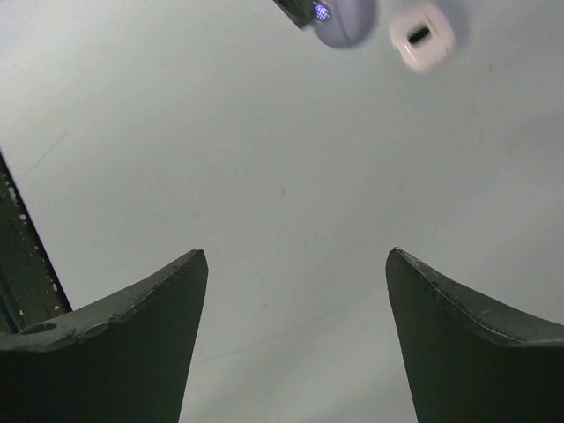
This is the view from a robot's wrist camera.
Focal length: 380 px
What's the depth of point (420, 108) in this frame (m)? Maybe 0.333m.
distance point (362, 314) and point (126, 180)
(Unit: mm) Around 258mm.
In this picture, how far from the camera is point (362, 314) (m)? It's 0.351m away.
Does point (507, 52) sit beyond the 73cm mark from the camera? no
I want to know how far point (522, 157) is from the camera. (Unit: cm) 32.6cm from the camera.
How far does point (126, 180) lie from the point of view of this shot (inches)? That's 14.5in.
